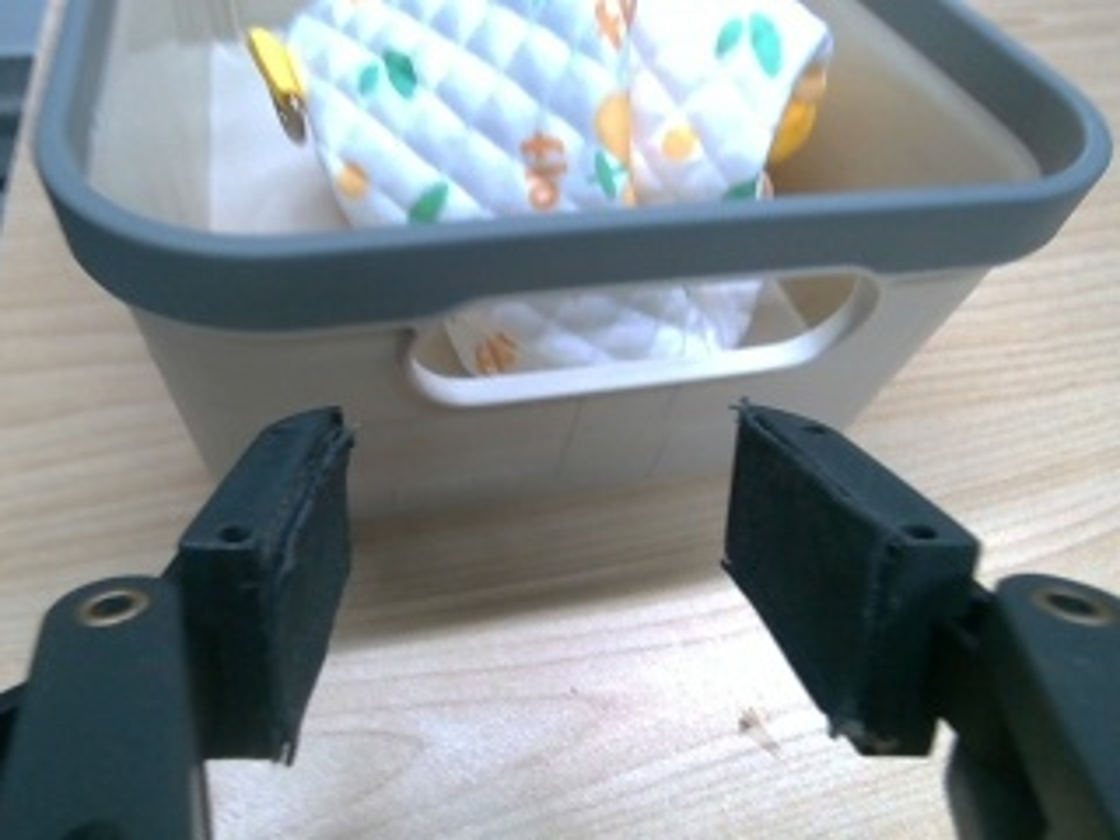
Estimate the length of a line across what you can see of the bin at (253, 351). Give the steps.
Real span ≈ 16.1 cm
Edge pixels: (75, 257), (1020, 257)
Span in the image = 1020 − 75 = 945 px
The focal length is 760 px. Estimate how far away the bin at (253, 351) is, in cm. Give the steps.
Distance = focal length × real span / span in the image = 760 × 16.1 / 945 = 12.9 cm
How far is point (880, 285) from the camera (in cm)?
13.5
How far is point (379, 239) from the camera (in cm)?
10.7
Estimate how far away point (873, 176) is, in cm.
19.6
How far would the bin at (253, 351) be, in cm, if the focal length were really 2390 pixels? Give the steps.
Distance = focal length × real span / span in the image = 2390 × 16.1 / 945 = 40.7 cm
